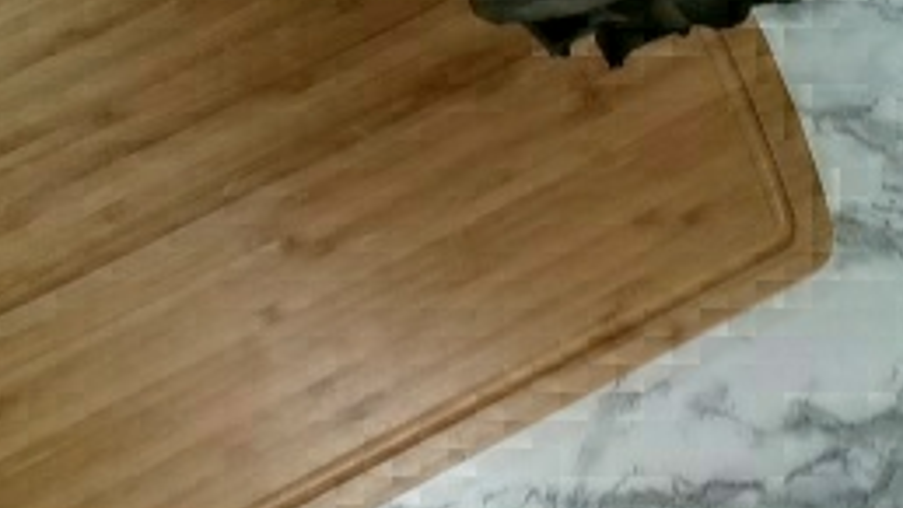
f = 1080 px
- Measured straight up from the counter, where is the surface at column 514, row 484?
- 0.0 cm
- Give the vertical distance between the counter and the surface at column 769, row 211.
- 1.8 cm
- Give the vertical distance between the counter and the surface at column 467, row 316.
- 1.8 cm
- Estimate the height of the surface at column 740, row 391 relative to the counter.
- 0.0 cm
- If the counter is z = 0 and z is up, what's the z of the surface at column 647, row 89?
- 1.8 cm
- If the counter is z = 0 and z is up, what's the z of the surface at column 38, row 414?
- 1.6 cm
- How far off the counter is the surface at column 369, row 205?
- 1.8 cm
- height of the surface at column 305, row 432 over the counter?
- 1.7 cm
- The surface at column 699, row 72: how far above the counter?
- 1.8 cm
